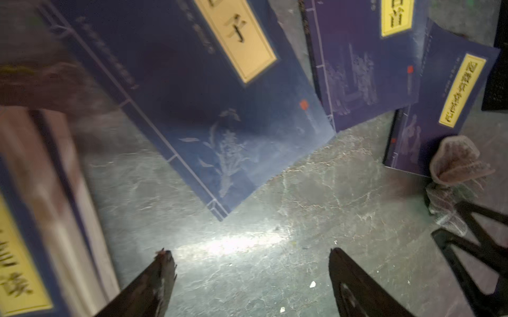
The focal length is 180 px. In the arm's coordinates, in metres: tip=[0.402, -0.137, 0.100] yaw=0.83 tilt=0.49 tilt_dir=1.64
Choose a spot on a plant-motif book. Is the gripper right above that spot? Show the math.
Plant-motif book: at (220, 115)
Going straight down, the gripper lands at: (223, 205)
Error right in the picture ≈ -0.002 m
Error up in the picture ≈ 0.076 m
Picture right, in the arm's axes = (cos(yaw), sin(yaw)) = (cos(0.83), sin(0.83)) = (0.675, 0.738)
Picture up, in the arm's axes = (-sin(yaw), cos(yaw)) = (-0.738, 0.675)
Move = error right × picture right + error up × picture up = -0.002 × (0.675, 0.738) + 0.076 × (-0.738, 0.675) = (-0.057, 0.050) m
Goal = tip + move = (0.402, -0.137) + (-0.057, 0.050) = (0.345, -0.087) m
Distance to move = √((-0.057)² + 0.050²) = 0.076 m
Lined up (within 0.02 m)? 0.076 ≥ 0.02, so no
